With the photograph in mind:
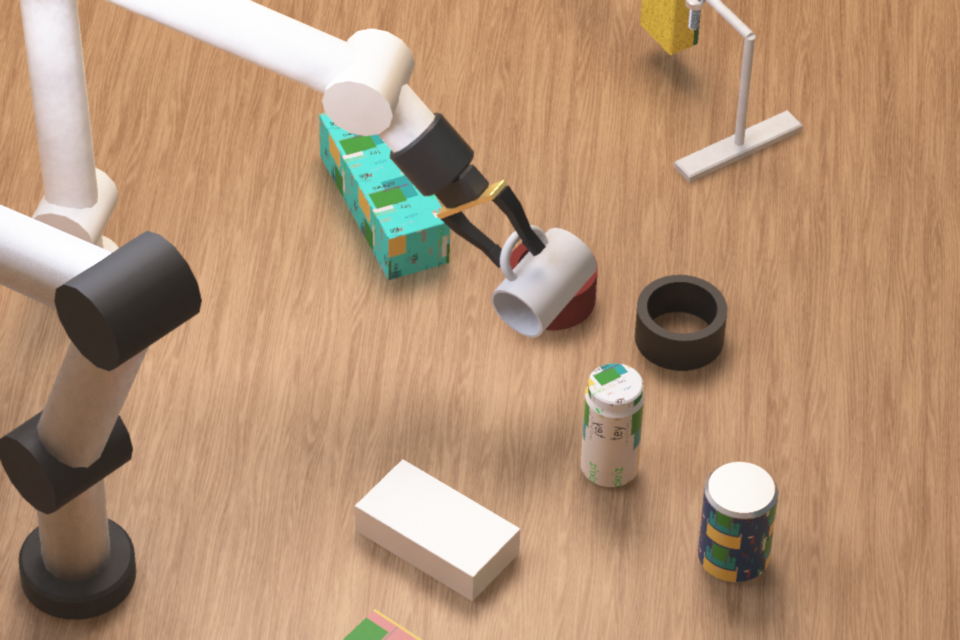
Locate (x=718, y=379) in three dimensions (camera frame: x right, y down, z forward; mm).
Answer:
(255, 64, 3681)

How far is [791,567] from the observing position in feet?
11.50

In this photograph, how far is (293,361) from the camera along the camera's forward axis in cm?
368.6

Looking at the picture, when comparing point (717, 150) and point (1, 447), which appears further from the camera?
point (717, 150)

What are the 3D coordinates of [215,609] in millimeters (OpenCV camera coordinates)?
(-266, 291, 3455)

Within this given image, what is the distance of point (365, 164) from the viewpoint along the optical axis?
3800 mm

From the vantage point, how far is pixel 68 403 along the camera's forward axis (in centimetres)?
318.6

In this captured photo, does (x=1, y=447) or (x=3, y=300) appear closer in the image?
(x=1, y=447)

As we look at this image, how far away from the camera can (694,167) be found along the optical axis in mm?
3884

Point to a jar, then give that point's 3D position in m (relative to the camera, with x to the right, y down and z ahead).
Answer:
(612, 425), at (0.135, 0.107, 3.496)

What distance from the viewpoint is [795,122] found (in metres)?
3.94

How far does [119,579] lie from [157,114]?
710 mm

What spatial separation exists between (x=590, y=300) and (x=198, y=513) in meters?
0.50

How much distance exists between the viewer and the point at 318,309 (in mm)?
3739

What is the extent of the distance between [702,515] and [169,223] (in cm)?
74.1

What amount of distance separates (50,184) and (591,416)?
2.053ft

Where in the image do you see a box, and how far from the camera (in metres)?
[437,529], 3.479 metres

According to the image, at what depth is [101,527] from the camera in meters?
3.40

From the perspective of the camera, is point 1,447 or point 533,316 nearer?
point 1,447
